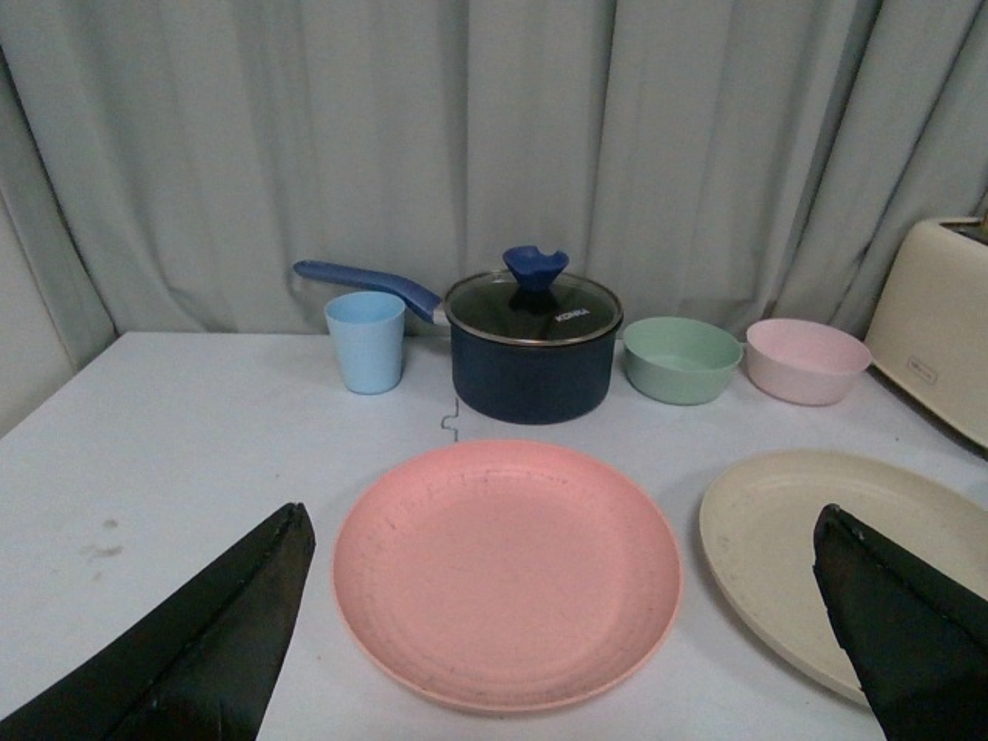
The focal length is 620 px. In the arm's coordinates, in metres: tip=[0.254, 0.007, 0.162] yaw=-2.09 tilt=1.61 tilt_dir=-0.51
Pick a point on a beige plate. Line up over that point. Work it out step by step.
Beige plate: at (760, 510)
Spot straight below the gripper: below the image
Gap right in the image ≈ 0.203 m
Gap up in the image ≈ 0.286 m
Image right, in the arm's axes = (cos(yaw), sin(yaw)) = (cos(-2.09), sin(-2.09)) = (-0.496, -0.868)
Image up, in the arm's axes = (-sin(yaw), cos(yaw)) = (0.868, -0.496)
Move = gap right × image right + gap up × image up = 0.203 × (-0.496, -0.868) + 0.286 × (0.868, -0.496) = (0.148, -0.318) m
New position = tip + move = (0.254, 0.007) + (0.148, -0.318) = (0.402, -0.311) m
Distance to move = √(0.148² + (-0.318)²) = 0.351 m
Lined up already (within 0.02 m)? 0.351 ≥ 0.02, so no
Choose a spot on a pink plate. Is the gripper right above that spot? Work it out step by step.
Pink plate: at (510, 570)
Spot straight below the gripper: below the image
Gap right in the image ≈ 0.012 m
Gap up in the image ≈ 0.234 m
Image right, in the arm's axes = (cos(yaw), sin(yaw)) = (cos(-2.09), sin(-2.09)) = (-0.496, -0.868)
Image up, in the arm's axes = (-sin(yaw), cos(yaw)) = (0.868, -0.496)
Move = gap right × image right + gap up × image up = 0.012 × (-0.496, -0.868) + 0.234 × (0.868, -0.496) = (0.197, -0.126) m
New position = tip + move = (0.254, 0.007) + (0.197, -0.126) = (0.451, -0.119) m
Distance to move = √(0.197² + (-0.126)²) = 0.234 m
Lined up (within 0.02 m)? 0.234 ≥ 0.02, so no
